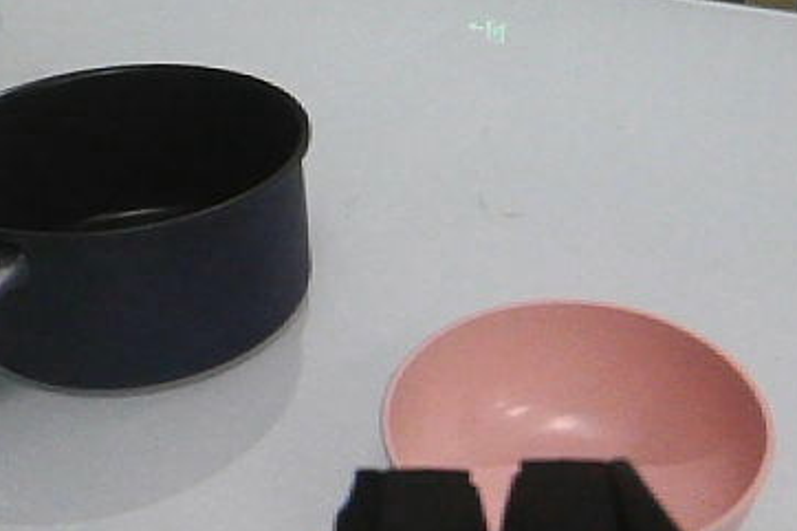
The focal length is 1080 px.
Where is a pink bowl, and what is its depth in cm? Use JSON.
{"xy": [547, 380], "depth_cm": 43.8}
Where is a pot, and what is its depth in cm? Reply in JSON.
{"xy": [115, 208], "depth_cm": 58.0}
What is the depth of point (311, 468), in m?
0.43
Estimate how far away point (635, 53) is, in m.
0.80
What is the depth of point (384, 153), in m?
0.66
